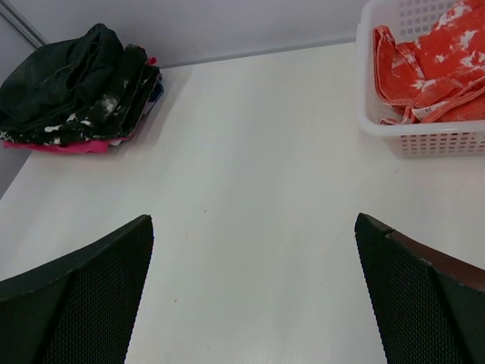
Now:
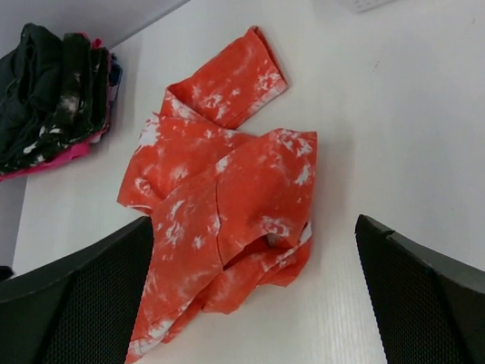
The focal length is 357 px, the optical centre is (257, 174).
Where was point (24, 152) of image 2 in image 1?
[45, 130]
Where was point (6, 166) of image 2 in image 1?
[20, 136]
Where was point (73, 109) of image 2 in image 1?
[109, 109]
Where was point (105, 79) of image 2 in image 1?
[147, 94]
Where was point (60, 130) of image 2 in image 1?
[90, 123]
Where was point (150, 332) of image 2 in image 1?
hidden
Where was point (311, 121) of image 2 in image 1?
[323, 198]
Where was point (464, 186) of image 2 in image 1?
hidden
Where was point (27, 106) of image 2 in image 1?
[70, 92]
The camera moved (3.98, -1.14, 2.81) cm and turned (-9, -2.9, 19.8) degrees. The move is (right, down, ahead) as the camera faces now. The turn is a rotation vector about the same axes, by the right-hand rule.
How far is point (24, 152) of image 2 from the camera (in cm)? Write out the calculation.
In image 1: (45, 130)
Lens distortion: small
With the camera's turn undone = (45, 130) rotated by (9, 2.9, -19.8) degrees = (54, 146)
Disparity in x = 54 − 24 = 30 px
Pixels from centre = 54 − 257 = -203 px
Depth = (focal length × move right − pixels from centre × move ahead) / disparity = (357 × 3.98 − (-203) × 2.81) / 30 = (1420.86 − (-570.43)) / 30 = 1991.29 / 30 = 66.4 cm
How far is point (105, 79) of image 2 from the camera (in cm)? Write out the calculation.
In image 1: (147, 94)
Lens distortion: small
With the camera's turn undone = (147, 94) rotated by (9, 2.9, -19.8) degrees = (132, 76)
Disparity in x = 132 − 105 = 27 px
Pixels from centre = 132 − 257 = -125 px
Depth = (focal length × move right − pixels from centre × move ahead) / disparity = (357 × 3.98 − (-125) × 2.81) / 27 = (1420.86 − (-351.25)) / 27 = 1772.11 / 27 = 65.6 cm
